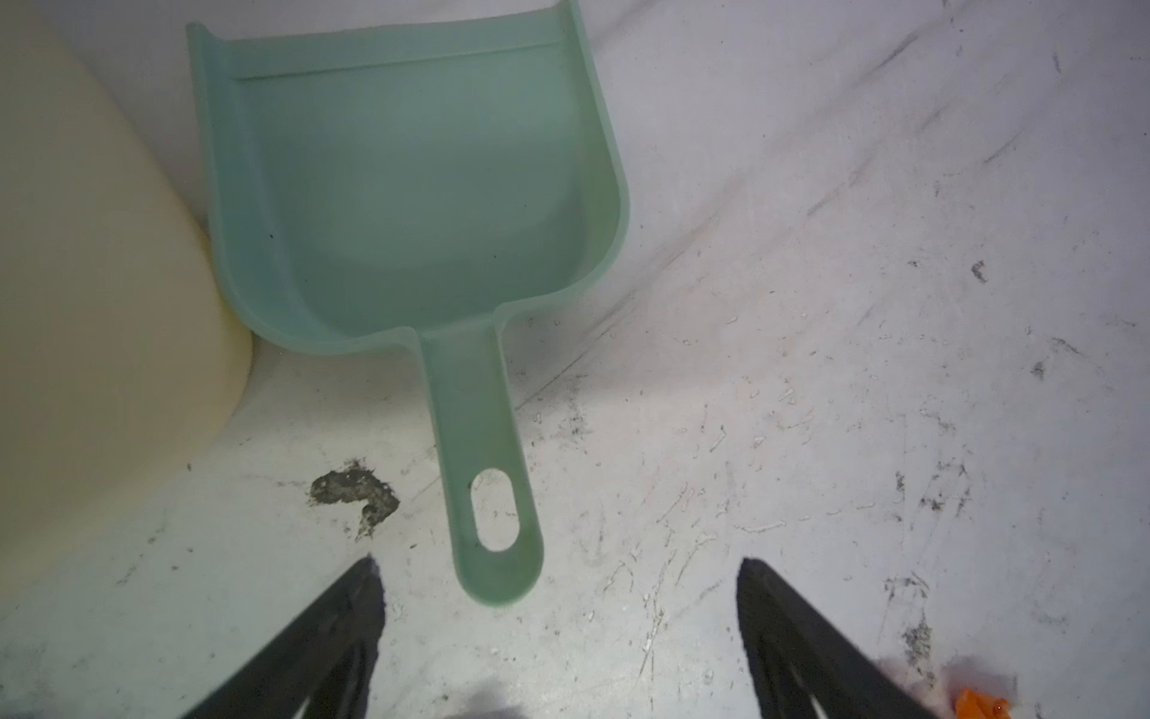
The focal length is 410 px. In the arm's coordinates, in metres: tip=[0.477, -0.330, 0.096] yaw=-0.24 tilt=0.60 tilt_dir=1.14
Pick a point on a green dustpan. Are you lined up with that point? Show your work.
Green dustpan: at (405, 199)
Where the gripper would land if lowered straight down: (548, 545)
Gap right in the image ≈ -0.054 m
Gap up in the image ≈ 0.117 m
Image right, in the arm's axes = (cos(yaw), sin(yaw)) = (cos(-0.24), sin(-0.24)) = (0.971, -0.238)
Image up, in the arm's axes = (-sin(yaw), cos(yaw)) = (0.238, 0.971)
Move = gap right × image right + gap up × image up = -0.054 × (0.971, -0.238) + 0.117 × (0.238, 0.971) = (-0.025, 0.126) m
Target = tip + move = (0.477, -0.330) + (-0.025, 0.126) = (0.452, -0.204) m
Distance to move = √((-0.025)² + 0.126²) = 0.128 m
Lined up (within 0.02 m)? 0.128 ≥ 0.02, so no
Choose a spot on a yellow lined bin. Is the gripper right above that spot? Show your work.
Yellow lined bin: at (93, 312)
Where the gripper would land if lowered straight down: (548, 545)
Gap right in the image ≈ -0.112 m
Gap up in the image ≈ 0.061 m
Image right, in the arm's axes = (cos(yaw), sin(yaw)) = (cos(-0.24), sin(-0.24)) = (0.971, -0.238)
Image up, in the arm's axes = (-sin(yaw), cos(yaw)) = (0.238, 0.971)
Move = gap right × image right + gap up × image up = -0.112 × (0.971, -0.238) + 0.061 × (0.238, 0.971) = (-0.094, 0.086) m
Target = tip + move = (0.477, -0.330) + (-0.094, 0.086) = (0.383, -0.244) m
Distance to move = √((-0.094)² + 0.086²) = 0.127 m
Lined up (within 0.02 m)? 0.127 ≥ 0.02, so no
